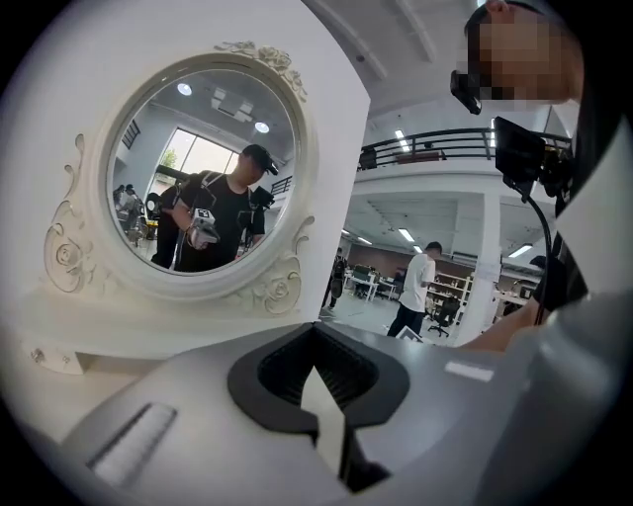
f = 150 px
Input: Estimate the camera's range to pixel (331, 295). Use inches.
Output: 145.7 in
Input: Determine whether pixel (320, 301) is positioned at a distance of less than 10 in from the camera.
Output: no
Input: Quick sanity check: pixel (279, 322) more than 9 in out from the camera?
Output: yes
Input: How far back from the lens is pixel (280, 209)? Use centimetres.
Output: 39.5 cm
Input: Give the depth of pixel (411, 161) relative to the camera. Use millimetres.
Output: 2178 mm
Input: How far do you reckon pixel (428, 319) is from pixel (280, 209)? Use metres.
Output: 5.597 m
